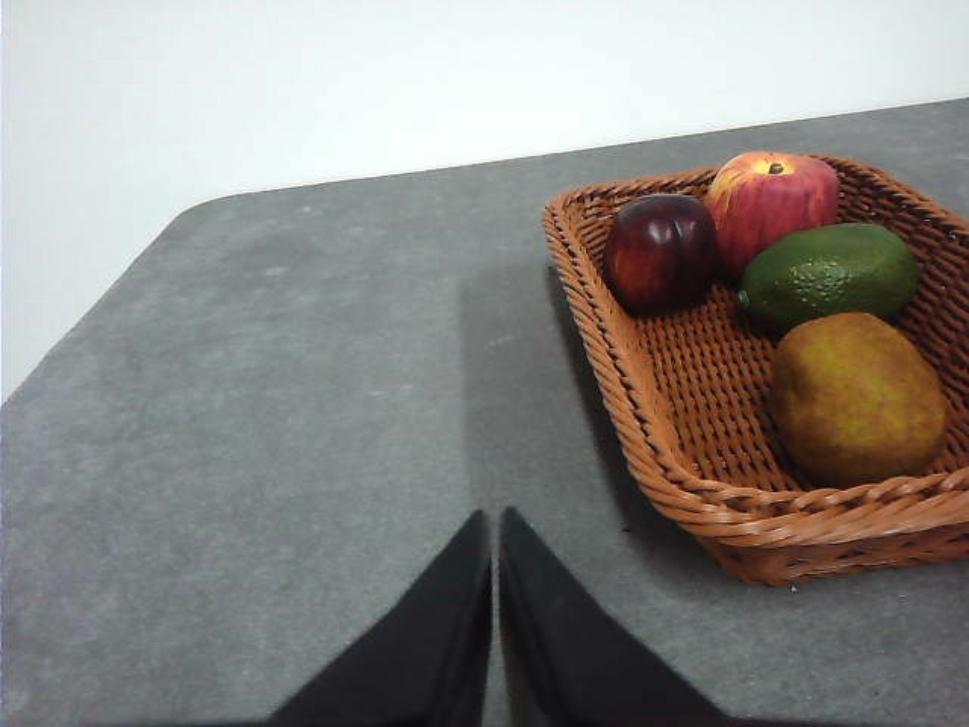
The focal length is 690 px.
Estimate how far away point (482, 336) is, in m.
0.41
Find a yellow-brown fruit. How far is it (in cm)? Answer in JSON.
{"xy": [859, 397], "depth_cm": 24.0}
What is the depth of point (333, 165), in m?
0.69
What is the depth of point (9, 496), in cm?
33.0
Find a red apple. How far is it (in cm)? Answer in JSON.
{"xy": [772, 199], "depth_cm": 35.6}
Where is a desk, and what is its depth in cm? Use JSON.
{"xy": [305, 439], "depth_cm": 34.3}
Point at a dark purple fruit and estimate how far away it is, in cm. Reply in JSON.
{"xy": [662, 250], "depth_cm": 35.5}
